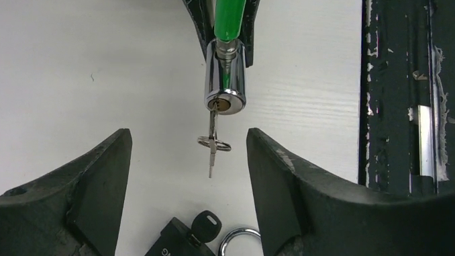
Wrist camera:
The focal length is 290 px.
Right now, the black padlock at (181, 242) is 0.167 m from the gripper tips.
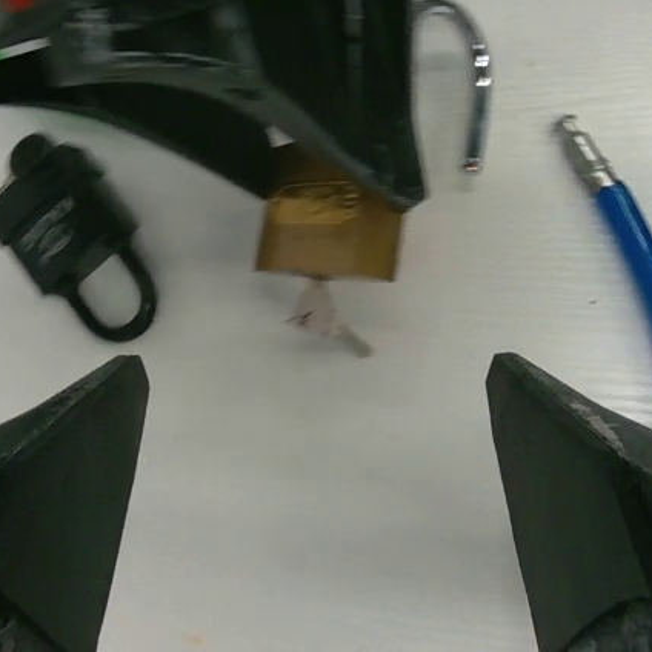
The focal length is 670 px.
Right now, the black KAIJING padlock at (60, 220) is 0.192 m from the gripper tips.
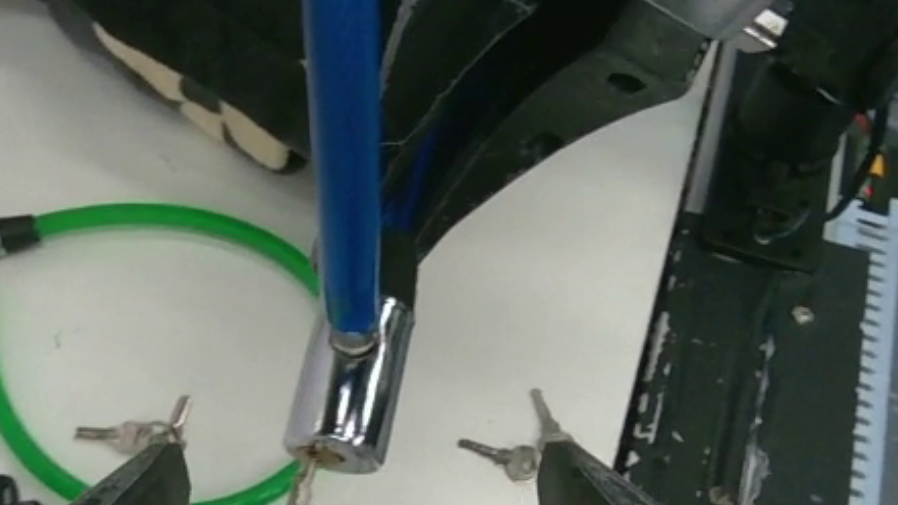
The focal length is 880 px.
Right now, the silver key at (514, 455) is 0.320 m from the gripper tips.
